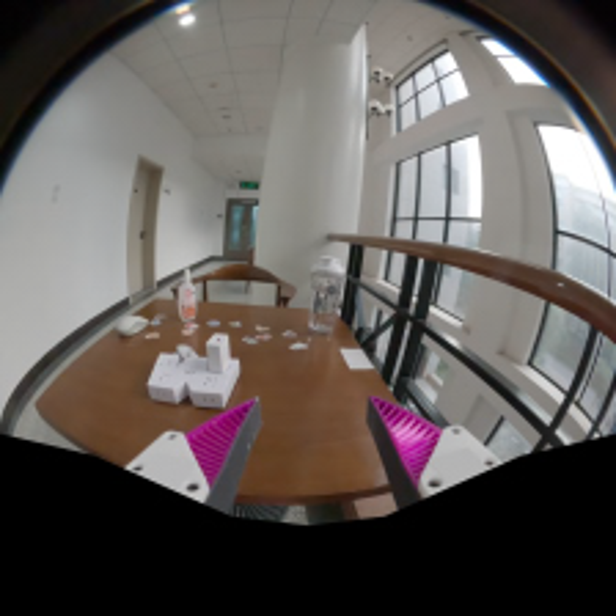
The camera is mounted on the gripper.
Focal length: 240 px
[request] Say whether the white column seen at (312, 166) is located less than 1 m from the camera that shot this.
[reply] No
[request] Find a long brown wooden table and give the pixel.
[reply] (303, 386)
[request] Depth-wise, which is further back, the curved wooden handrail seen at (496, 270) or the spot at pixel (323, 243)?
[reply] The spot at pixel (323, 243)
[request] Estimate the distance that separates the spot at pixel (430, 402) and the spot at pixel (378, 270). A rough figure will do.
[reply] ~6.0 m
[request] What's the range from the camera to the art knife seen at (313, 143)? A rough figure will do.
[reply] Not visible
